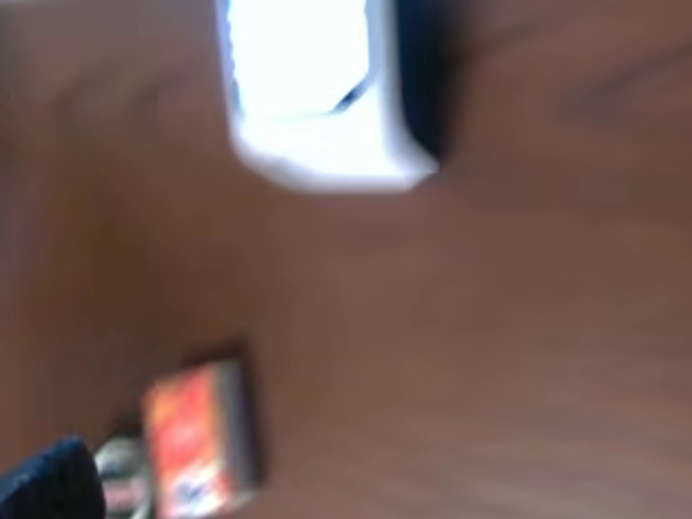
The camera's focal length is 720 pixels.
The spot at pixel <633, 322> vs the spot at pixel <466, 222>: is the first one nearer the camera? Return a boolean.
True

Which of the spot at pixel <240, 435> and the spot at pixel <571, 293> is the camera farther from?
The spot at pixel <240, 435>.

How far is the spot at pixel <571, 293> to the spot at pixel <633, 322>?
3.1 centimeters.

Which has more distance from the camera: the spot at pixel <14, 233> or the spot at pixel <171, 176>?
The spot at pixel <14, 233>.

